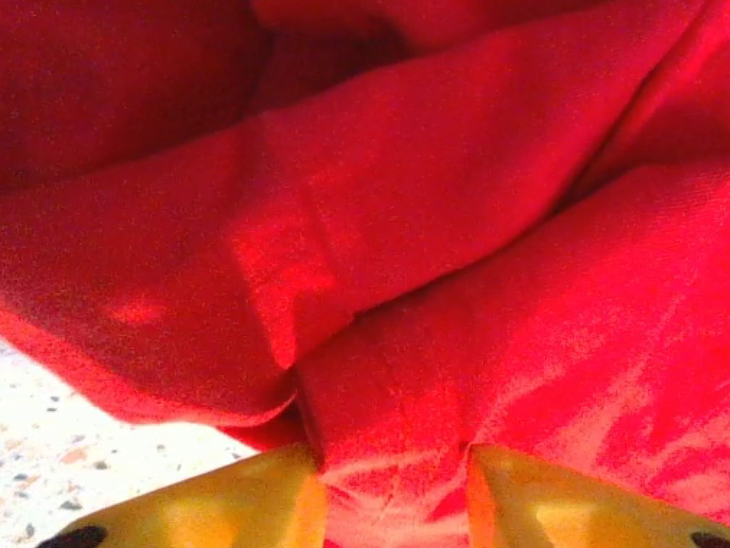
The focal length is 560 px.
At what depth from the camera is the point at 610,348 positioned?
0.114 meters

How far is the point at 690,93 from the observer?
0.110 meters

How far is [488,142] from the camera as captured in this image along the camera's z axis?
3.84 inches

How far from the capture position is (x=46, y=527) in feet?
0.383

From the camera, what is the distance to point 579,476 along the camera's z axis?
76 mm

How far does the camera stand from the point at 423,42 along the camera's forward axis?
92 millimetres

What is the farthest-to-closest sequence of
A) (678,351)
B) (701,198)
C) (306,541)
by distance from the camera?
(678,351)
(701,198)
(306,541)

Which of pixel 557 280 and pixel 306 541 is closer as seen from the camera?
pixel 306 541

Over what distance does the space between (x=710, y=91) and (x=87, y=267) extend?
4.64 inches

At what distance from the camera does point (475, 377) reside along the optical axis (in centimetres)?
9.9

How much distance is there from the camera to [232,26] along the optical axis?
0.091m

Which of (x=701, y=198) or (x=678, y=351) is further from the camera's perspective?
(x=678, y=351)

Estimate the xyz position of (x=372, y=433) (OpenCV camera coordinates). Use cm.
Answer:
(0.1, 2.5, 8.9)

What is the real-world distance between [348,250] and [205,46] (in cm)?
4.0

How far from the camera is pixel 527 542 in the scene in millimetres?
61

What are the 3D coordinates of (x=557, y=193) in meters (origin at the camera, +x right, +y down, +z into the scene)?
(0.037, -0.015, 0.106)

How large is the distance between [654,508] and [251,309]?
6.2cm

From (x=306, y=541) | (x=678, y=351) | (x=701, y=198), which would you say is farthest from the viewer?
(x=678, y=351)

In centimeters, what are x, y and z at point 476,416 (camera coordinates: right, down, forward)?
(2.0, 2.5, 9.9)

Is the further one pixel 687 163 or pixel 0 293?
pixel 687 163

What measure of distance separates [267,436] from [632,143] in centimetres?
9.0

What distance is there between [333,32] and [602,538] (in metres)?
0.085
